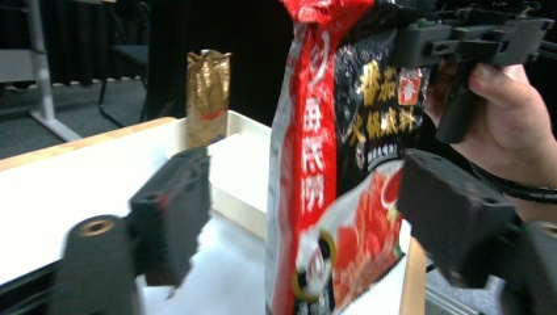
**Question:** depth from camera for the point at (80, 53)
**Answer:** Estimated at 199.1 centimetres.

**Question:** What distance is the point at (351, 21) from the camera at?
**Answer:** Estimated at 14.8 centimetres.

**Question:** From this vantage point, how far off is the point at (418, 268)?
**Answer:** The camera is 43.1 centimetres from the point at (418, 268).

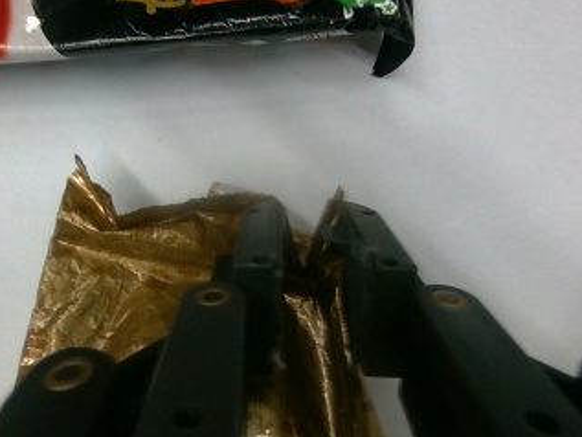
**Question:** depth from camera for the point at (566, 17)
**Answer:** Estimated at 14.8 centimetres.

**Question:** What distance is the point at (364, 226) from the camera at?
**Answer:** Estimated at 8.4 centimetres.

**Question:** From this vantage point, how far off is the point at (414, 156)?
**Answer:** The camera is 12.6 centimetres from the point at (414, 156).

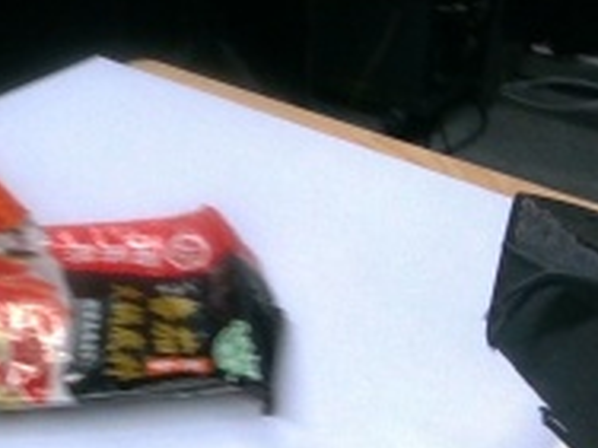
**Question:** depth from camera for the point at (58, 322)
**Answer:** Estimated at 35.2 centimetres.

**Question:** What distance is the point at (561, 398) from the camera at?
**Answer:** Estimated at 9.3 centimetres.

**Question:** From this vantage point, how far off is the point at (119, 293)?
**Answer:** The camera is 38.3 centimetres from the point at (119, 293).

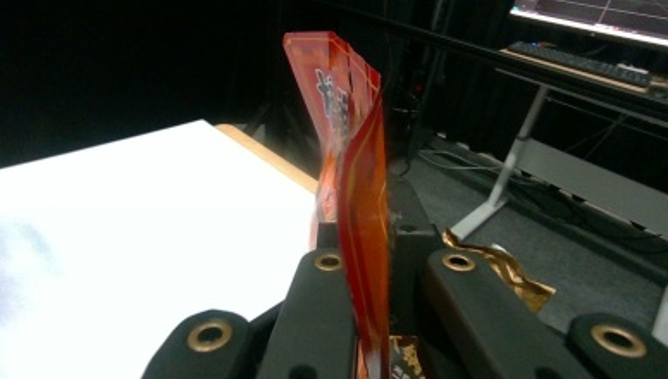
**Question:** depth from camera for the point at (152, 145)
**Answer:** Estimated at 70.0 centimetres.

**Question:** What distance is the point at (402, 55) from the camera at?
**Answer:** Estimated at 165.6 centimetres.

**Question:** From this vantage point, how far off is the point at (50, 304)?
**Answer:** The camera is 40.9 centimetres from the point at (50, 304).

